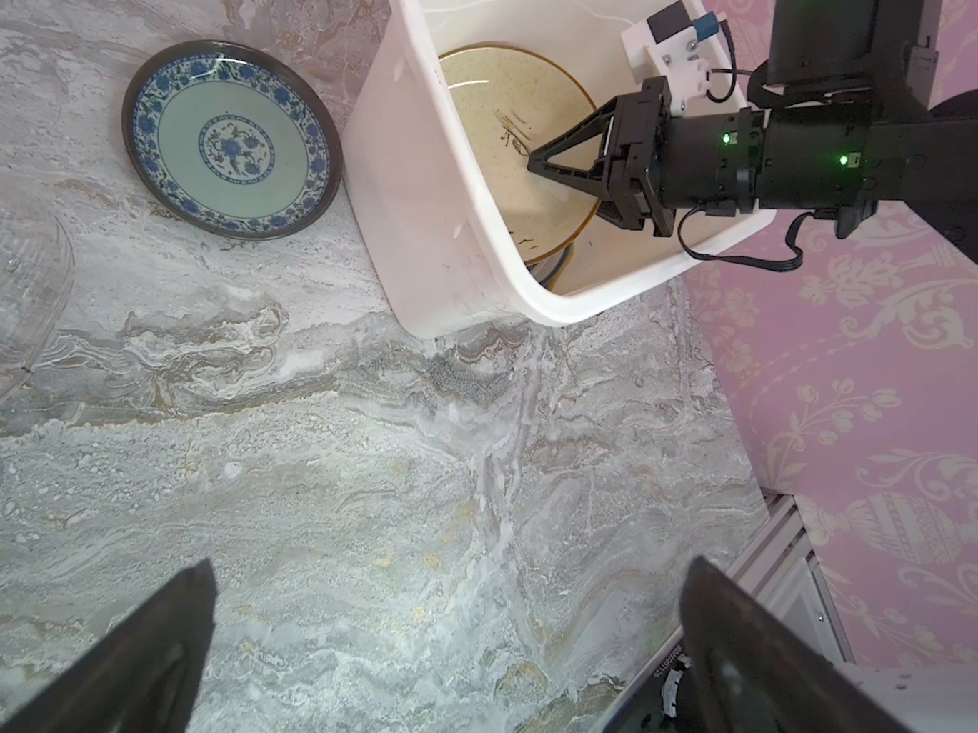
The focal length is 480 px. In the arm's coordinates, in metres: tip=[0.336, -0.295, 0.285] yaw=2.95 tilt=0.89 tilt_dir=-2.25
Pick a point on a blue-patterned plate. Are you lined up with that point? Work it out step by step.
Blue-patterned plate: pixel (230, 148)
Where the gripper would land if it went straight down: (234, 505)
Error right in the image: about -0.030 m
Error up in the image: about 0.242 m
Image right, in the arm's axes = (cos(yaw), sin(yaw)) = (cos(2.95), sin(2.95)) = (-0.982, 0.190)
Image up, in the arm's axes = (-sin(yaw), cos(yaw)) = (-0.190, -0.982)
Move = error right * image right + error up * image up = -0.030 * (-0.982, 0.190) + 0.242 * (-0.190, -0.982) = (-0.017, -0.243) m
New position = tip + move = (0.336, -0.295) + (-0.017, -0.243) = (0.319, -0.538) m
Distance to move = sqrt((-0.017)^2 + (-0.243)^2) = 0.244 m
Lined up (within 0.02 m)? 0.244 >= 0.02, so no
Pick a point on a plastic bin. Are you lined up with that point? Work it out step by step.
Plastic bin: pixel (405, 190)
Where the gripper would land if it went straight down: (234, 505)
Error right in the image: about 0.072 m
Error up in the image: about 0.190 m
Image right, in the arm's axes = (cos(yaw), sin(yaw)) = (cos(2.95), sin(2.95)) = (-0.982, 0.190)
Image up, in the arm's axes = (-sin(yaw), cos(yaw)) = (-0.190, -0.982)
Move = error right * image right + error up * image up = 0.072 * (-0.982, 0.190) + 0.190 * (-0.190, -0.982) = (-0.107, -0.173) m
New position = tip + move = (0.336, -0.295) + (-0.107, -0.173) = (0.229, -0.468) m
Distance to move = sqrt((-0.107)^2 + (-0.173)^2) = 0.203 m
Lined up (within 0.02 m)? 0.203 >= 0.02, so no
